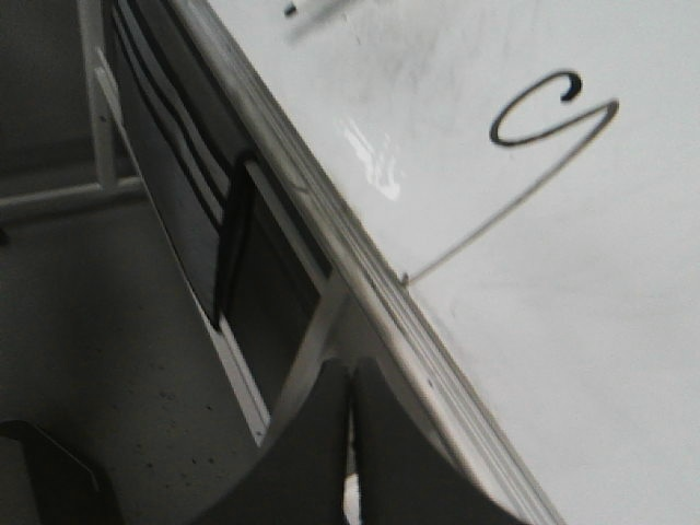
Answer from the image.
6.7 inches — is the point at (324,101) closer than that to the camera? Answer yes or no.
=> no
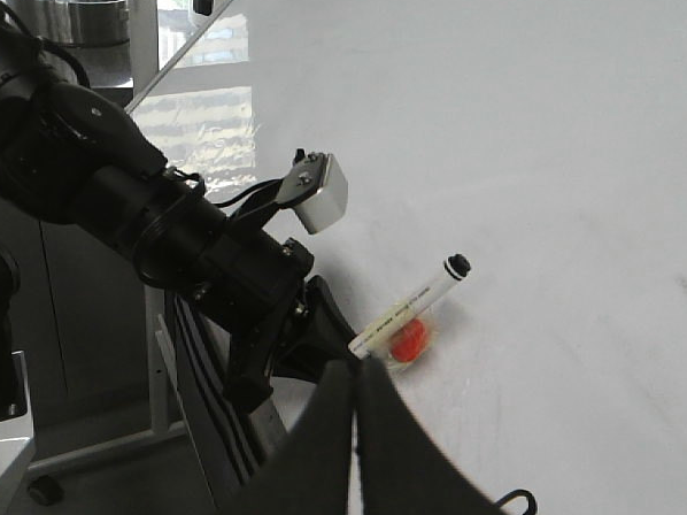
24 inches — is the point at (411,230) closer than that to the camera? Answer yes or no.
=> yes
